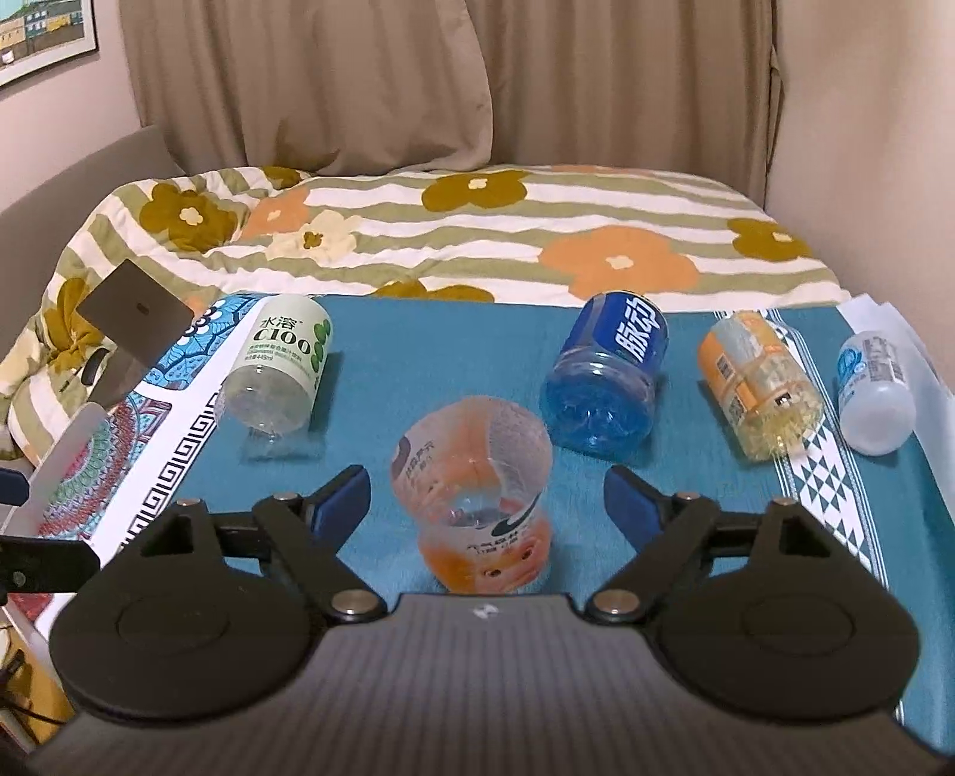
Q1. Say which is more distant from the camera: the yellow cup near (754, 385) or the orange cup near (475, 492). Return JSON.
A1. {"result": "yellow cup"}

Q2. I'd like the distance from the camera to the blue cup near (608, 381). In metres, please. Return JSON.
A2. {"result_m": 0.222}

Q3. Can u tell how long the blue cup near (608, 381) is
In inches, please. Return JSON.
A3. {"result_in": 4.1}

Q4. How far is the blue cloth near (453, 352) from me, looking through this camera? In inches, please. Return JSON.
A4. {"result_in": 13.2}

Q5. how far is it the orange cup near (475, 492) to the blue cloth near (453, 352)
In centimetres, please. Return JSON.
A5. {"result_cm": 21.6}

